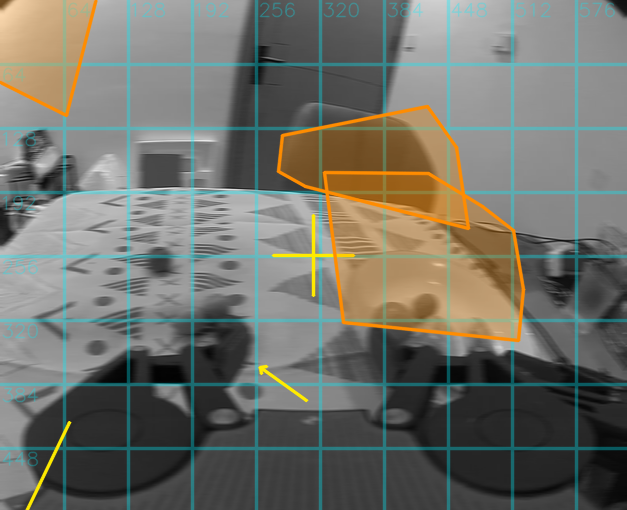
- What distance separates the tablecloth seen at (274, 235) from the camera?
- 35.5 cm
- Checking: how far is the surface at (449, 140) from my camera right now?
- 108.0 cm
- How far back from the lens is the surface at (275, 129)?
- 150.1 cm
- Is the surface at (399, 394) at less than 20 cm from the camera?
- Yes
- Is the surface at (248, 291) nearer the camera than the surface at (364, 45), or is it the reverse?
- The surface at (248, 291)
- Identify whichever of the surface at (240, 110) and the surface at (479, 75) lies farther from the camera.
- The surface at (240, 110)
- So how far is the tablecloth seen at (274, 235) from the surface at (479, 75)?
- 111.4 cm
